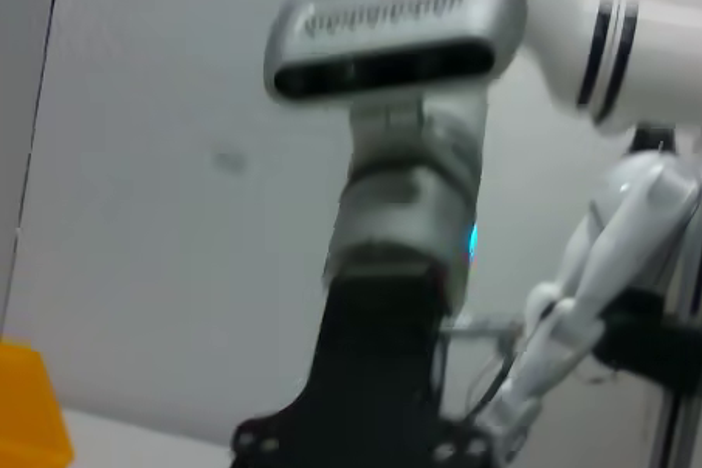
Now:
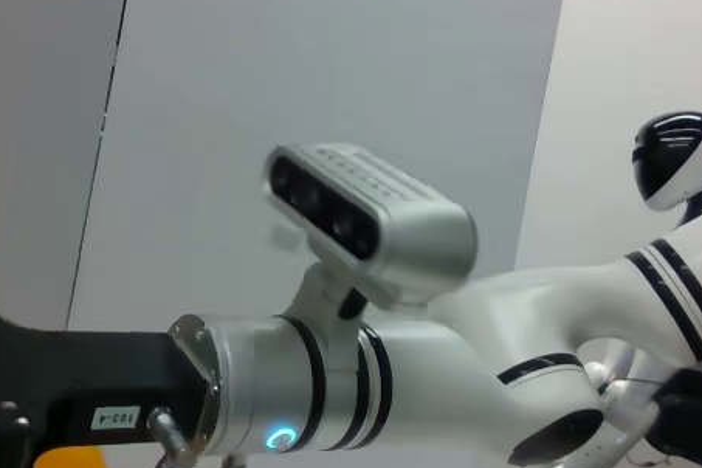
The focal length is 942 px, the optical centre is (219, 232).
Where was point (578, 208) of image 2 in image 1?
[533, 132]
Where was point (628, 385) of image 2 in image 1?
[575, 303]
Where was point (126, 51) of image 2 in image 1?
out of view
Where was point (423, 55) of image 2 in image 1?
out of view
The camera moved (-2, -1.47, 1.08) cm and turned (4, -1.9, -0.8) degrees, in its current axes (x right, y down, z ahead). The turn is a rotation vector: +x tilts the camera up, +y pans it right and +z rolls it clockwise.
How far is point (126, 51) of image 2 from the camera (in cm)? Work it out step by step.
In image 1: out of view, so can't triangulate
Depth ≈ 92.4 cm
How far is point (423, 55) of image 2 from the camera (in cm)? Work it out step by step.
In image 1: out of view, so can't triangulate
Depth ≈ 85.4 cm
